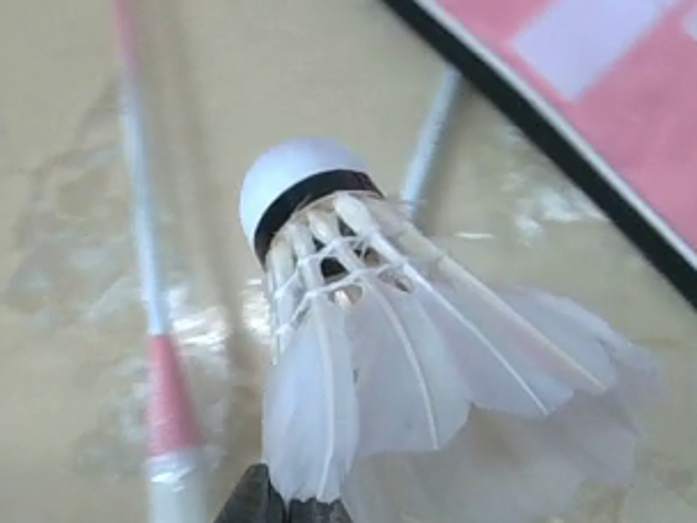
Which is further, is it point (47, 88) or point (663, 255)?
point (47, 88)

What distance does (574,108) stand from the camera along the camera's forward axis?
284 mm

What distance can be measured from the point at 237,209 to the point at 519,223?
116 mm

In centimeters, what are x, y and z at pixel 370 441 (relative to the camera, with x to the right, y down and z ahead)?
(0.3, 2.6, 13.0)

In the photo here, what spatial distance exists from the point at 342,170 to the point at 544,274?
6.19 inches

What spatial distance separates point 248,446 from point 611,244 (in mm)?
156

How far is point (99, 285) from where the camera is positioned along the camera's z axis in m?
0.39

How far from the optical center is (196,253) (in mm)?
366

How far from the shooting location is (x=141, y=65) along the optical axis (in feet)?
1.25

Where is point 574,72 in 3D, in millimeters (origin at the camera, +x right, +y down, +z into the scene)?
(68, -56, 285)

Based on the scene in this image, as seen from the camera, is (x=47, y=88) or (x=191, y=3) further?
(x=47, y=88)

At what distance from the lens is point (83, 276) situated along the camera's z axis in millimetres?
389

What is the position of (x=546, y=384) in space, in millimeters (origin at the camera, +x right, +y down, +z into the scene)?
(30, 19, 136)

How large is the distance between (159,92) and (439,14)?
0.433 ft

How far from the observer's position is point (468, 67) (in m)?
0.30

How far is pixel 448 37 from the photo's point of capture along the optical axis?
297 mm

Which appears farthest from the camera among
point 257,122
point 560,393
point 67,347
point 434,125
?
point 67,347

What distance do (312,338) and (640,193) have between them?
17.1cm

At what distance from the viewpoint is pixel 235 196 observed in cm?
35.9

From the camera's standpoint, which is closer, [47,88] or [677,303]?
[677,303]

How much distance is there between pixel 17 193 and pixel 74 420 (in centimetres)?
10.6

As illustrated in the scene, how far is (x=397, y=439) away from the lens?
0.13 meters

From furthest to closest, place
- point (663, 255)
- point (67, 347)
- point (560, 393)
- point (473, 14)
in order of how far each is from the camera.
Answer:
point (67, 347) → point (473, 14) → point (663, 255) → point (560, 393)
